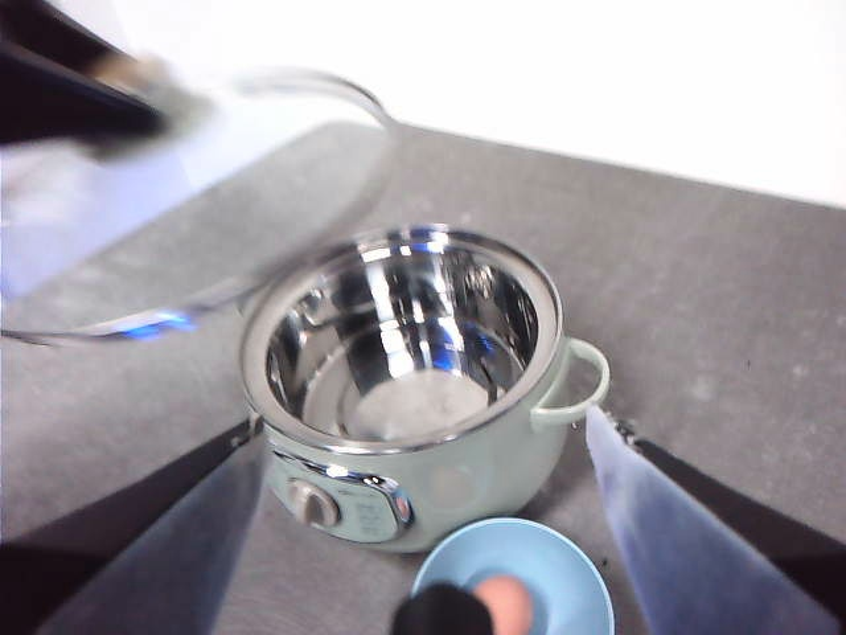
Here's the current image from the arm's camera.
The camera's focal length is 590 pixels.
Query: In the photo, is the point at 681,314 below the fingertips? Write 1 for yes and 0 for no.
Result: 0
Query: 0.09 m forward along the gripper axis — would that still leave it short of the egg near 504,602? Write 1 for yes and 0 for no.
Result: 1
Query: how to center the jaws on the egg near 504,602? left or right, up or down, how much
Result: right: 0.045 m, then down: 0.231 m
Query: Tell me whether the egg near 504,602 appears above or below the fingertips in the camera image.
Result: below
